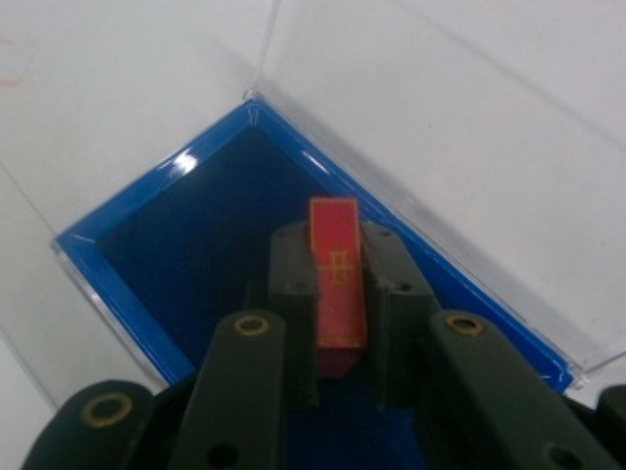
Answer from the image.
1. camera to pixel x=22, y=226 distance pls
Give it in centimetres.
14.5 cm.
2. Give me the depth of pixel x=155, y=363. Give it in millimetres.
114 mm.
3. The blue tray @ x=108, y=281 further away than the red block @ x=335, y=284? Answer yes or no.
Yes.
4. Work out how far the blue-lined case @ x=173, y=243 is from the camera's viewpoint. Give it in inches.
5.1 in.
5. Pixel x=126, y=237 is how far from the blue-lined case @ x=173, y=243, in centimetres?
1.5 cm.
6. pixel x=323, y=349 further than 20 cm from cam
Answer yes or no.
No.
